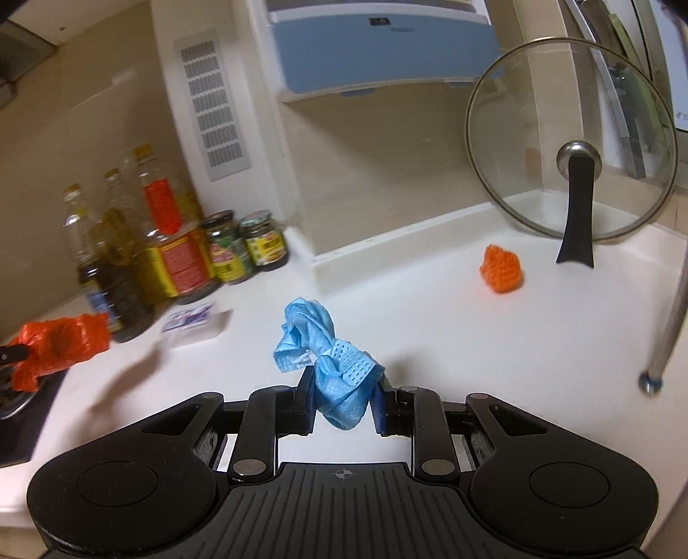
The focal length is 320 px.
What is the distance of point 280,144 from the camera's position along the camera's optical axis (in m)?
0.366

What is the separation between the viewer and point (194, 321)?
1.358 ft

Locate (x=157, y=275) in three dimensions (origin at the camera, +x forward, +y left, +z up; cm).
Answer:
(52.0, 33.3, 4.0)

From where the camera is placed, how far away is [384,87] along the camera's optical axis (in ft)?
1.163

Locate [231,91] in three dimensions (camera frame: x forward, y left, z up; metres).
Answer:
(0.478, 0.199, 0.378)

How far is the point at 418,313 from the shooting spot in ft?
1.213

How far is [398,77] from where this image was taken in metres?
0.286

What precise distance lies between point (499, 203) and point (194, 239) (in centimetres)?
51.3

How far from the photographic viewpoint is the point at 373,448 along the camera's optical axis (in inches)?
9.13

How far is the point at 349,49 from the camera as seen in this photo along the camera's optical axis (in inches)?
10.12

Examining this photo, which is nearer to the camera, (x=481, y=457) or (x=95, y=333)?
(x=481, y=457)

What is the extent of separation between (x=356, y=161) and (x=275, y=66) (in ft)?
0.552

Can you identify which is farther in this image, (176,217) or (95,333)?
(176,217)

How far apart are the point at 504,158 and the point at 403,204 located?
0.711 ft

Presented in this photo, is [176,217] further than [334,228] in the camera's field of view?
Yes

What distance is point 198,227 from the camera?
52.1cm

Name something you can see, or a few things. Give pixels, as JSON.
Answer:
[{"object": "small orange net ball", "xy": [501, 268]}, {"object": "bag", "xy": [56, 344]}, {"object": "crumpled blue face mask", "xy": [318, 348]}, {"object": "glass pot lid", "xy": [572, 171]}]

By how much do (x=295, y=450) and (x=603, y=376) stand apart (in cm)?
28.4
